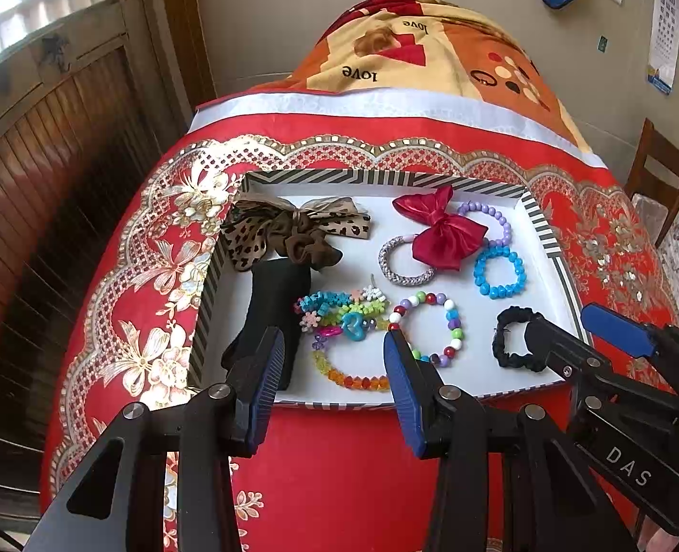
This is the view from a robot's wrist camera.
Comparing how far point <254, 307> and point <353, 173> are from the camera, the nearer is point <254, 307>.
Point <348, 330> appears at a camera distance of 22.6 cm.
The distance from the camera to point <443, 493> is 4.7 cm.
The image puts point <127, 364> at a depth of 20.8 cm.
